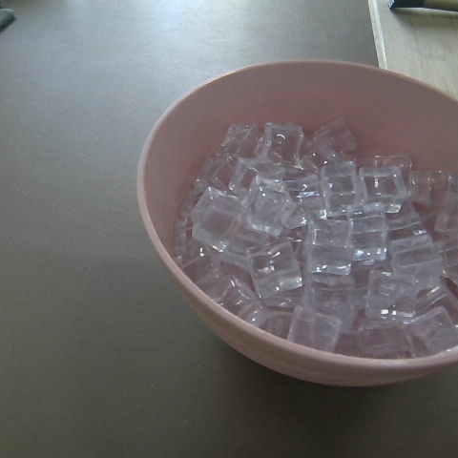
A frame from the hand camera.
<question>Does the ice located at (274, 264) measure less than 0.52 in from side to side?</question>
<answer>No</answer>
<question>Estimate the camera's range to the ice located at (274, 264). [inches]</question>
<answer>9.1</answer>
